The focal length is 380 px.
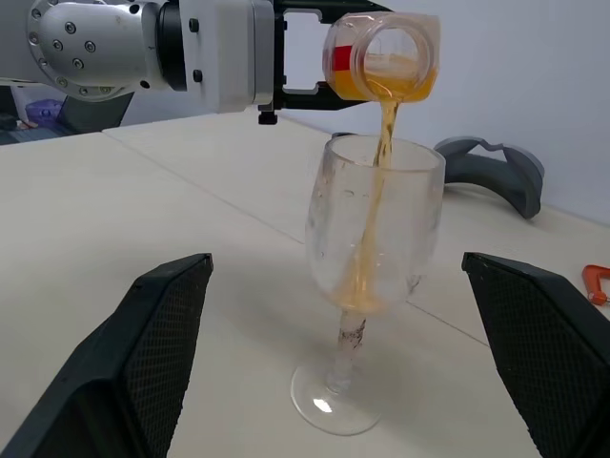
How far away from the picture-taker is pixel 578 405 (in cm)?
6.2

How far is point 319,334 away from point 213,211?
228 mm

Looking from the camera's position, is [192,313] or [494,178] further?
[494,178]

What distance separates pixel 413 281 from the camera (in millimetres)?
195

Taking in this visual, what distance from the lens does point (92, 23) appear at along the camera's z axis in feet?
0.635

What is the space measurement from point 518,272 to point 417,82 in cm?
12.3

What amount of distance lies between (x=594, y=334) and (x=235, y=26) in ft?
0.554

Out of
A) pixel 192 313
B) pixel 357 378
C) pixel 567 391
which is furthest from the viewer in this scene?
pixel 357 378

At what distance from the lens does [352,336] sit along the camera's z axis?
227 millimetres

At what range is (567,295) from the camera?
0.070 m

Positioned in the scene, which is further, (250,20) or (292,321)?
(292,321)

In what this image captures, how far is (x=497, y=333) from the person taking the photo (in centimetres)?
8.7

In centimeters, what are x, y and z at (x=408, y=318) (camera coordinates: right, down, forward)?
(9.3, 7.7, 32.6)

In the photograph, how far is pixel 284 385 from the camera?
25.5 centimetres

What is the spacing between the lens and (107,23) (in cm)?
19.4

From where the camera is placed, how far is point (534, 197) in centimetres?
49.8

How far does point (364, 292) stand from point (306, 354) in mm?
111

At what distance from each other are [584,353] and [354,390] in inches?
8.52

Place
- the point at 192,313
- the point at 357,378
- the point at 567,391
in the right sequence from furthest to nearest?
the point at 357,378
the point at 192,313
the point at 567,391

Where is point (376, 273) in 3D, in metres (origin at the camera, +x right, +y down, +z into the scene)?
(0.037, 0.022, 0.185)

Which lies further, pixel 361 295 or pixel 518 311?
pixel 361 295

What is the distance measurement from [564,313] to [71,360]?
0.274 ft

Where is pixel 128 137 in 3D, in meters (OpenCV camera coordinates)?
(-0.313, -0.165, 0.670)
